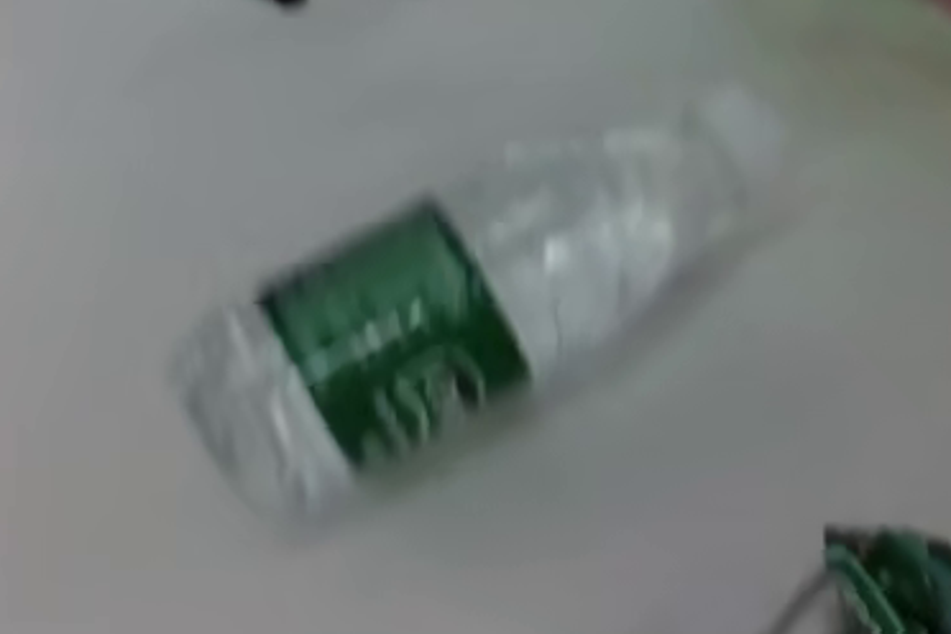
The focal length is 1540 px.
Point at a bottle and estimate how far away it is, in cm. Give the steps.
Location: (484, 292)
Endpoints: (209, 452), (774, 115)
Span in pixels = √((774 − 209)² + (452 − 115)²) = 658 px
Real span ≈ 17.4 cm
Distance = focal length × real span ÷ span in pixels = 1540 × 17.4 ÷ 658 = 40.7 cm
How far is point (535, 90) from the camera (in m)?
0.53
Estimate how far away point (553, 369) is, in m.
0.43
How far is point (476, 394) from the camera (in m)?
0.40
